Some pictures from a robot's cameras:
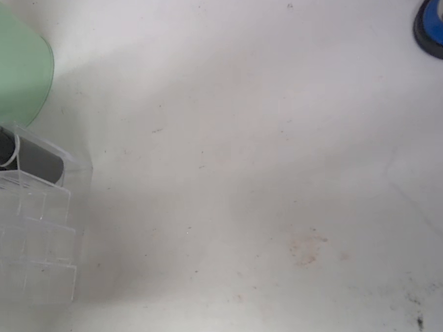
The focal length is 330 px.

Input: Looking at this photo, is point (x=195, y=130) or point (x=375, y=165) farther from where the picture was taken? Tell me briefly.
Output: It would be point (x=195, y=130).
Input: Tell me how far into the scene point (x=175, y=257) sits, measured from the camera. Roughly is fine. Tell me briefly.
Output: Close to 201 mm.
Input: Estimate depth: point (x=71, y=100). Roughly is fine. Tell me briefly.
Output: Point (x=71, y=100) sits about 269 mm away.
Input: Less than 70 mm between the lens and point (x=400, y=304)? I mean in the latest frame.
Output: Nope.
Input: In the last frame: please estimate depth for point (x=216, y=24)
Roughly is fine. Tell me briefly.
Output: 246 mm, roughly.
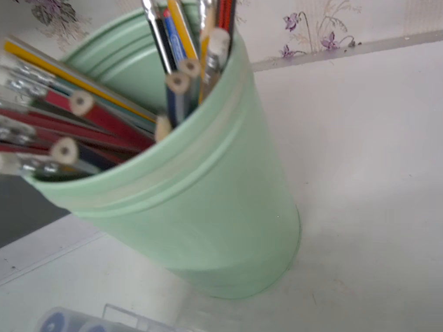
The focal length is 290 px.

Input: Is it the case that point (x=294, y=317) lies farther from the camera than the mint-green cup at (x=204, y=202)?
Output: Yep.
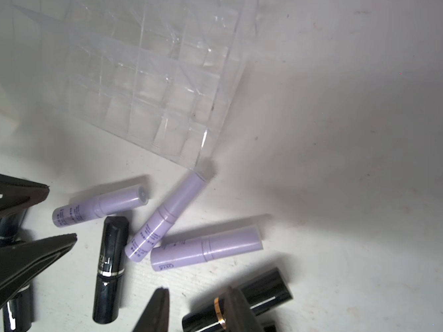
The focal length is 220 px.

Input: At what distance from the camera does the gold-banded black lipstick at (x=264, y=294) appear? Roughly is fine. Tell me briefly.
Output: Estimated at 145 mm.
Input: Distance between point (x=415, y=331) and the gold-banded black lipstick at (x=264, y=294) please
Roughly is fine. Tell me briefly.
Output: Somewhere around 95 mm.
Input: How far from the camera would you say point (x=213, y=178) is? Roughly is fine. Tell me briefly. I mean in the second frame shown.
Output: 121 mm, roughly.
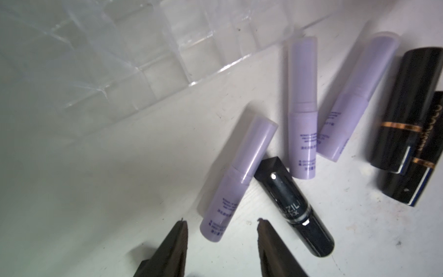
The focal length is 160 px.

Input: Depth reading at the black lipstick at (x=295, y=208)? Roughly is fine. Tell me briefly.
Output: That's 107 mm.
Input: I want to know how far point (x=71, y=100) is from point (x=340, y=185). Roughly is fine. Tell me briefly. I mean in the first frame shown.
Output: They're about 215 mm apart.
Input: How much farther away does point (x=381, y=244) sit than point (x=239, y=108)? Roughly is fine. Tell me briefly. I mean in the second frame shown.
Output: Around 78 mm, I think.
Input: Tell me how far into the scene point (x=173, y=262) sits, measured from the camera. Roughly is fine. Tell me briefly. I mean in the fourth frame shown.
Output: I'd say 72 mm.
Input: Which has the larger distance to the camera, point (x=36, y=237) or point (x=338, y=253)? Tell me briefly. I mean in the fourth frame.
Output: Point (x=338, y=253), it's more distant.
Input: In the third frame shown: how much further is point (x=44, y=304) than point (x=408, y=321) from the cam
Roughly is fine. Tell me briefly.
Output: 30 mm more distance.
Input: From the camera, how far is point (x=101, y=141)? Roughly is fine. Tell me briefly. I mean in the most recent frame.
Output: Around 103 mm.
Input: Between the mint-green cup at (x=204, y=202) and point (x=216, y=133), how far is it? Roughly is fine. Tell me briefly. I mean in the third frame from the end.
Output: They're about 29 mm apart.
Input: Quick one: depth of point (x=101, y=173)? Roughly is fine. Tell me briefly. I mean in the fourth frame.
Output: Close to 106 mm.
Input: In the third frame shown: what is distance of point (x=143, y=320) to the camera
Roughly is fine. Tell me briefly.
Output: Point (x=143, y=320) sits about 69 mm away.
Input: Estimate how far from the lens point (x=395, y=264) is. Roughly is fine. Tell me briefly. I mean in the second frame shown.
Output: Its depth is about 187 mm.
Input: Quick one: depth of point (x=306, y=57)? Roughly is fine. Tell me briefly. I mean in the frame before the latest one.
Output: Roughly 159 mm from the viewpoint.
